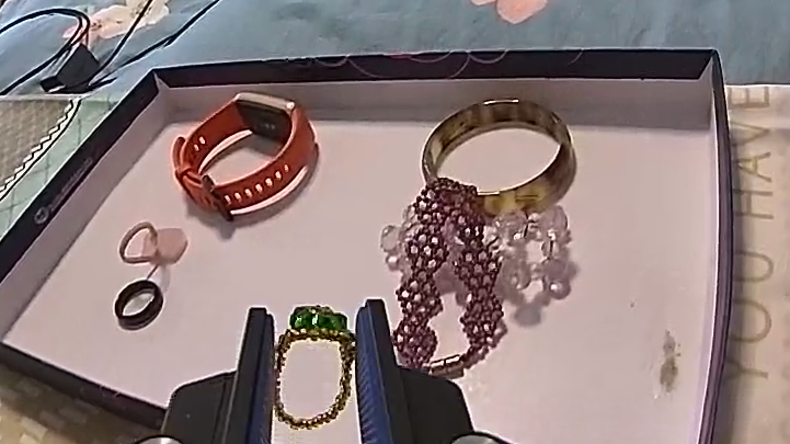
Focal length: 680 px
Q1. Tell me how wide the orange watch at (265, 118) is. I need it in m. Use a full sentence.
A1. Measured across, the orange watch at (265, 118) comes to 0.065 m.

